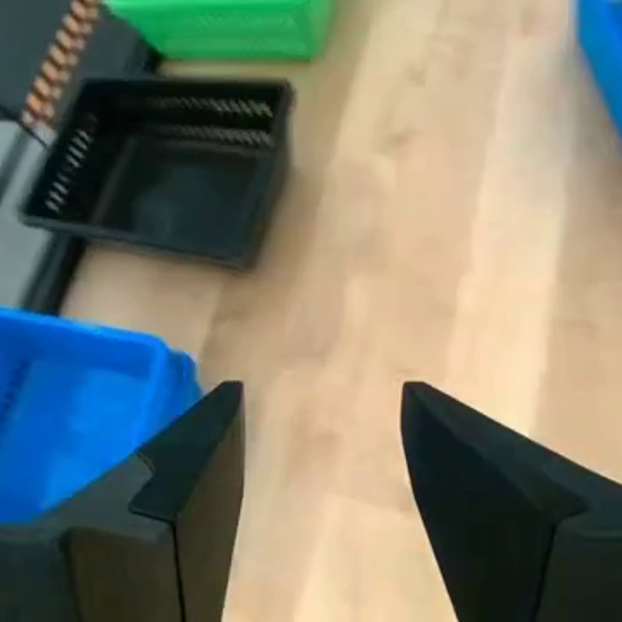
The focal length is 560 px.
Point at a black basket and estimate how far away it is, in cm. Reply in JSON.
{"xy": [159, 180], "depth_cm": 38.8}
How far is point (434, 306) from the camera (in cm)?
30.9
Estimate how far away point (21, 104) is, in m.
1.72
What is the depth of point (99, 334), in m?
0.28
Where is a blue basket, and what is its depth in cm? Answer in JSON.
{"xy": [52, 391], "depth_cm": 35.2}
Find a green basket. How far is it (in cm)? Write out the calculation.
Position in the image: (199, 28)
Edge pixels: (137, 29), (327, 29)
Size in the image = 327 - 137 = 190 px
Physical size ≈ 13.6 cm
Distance from the camera = focal length × physical size / size in the image = 560 × 13.6 / 190 = 40.1 cm
